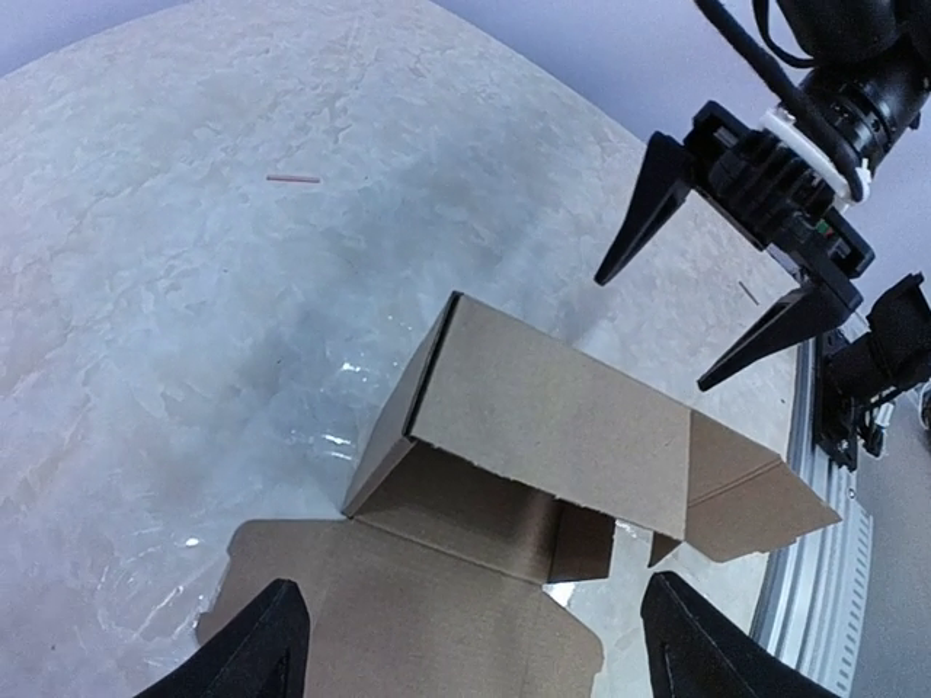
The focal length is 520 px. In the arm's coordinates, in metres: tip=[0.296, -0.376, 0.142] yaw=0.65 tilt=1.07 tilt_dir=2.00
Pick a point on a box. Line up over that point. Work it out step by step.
Box: at (512, 447)
Where the gripper would land: (360, 623)
Offset right in the image ≈ 0.028 m
Offset up in the image ≈ 0.052 m
Image right, in the arm's axes = (cos(yaw), sin(yaw)) = (cos(0.65), sin(0.65)) = (0.796, 0.605)
Image up, in the arm's axes = (-sin(yaw), cos(yaw)) = (-0.605, 0.796)
Move = offset right · image right + offset up · image up = 0.028 · (0.796, 0.605) + 0.052 · (-0.605, 0.796) = (-0.009, 0.058) m
New position = tip + move = (0.296, -0.376) + (-0.009, 0.058) = (0.287, -0.318) m
Distance to move = √((-0.009)² + 0.058²) = 0.059 m
Lined up before the move (within 0.02 m)? 0.059 ≥ 0.02, so no
